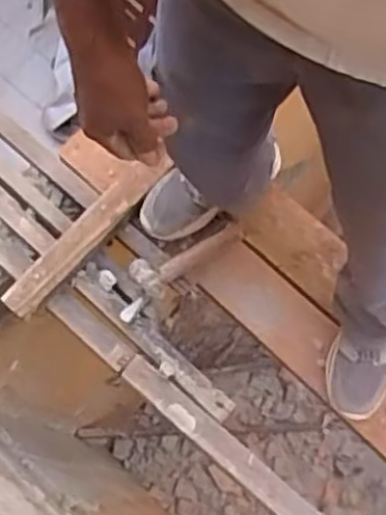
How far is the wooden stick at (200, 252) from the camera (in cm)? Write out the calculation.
Opposite edges: (159, 279), (241, 228)
Real size ≈ 17.6 cm
Size in the image = sqrt((241 - 159)^2 + (279 - 228)^2) = 97 px
Focal length ≈ 770 px
Depth = focal length * real size / size in the image = 770 * 17.6 / 97 = 139.7 cm
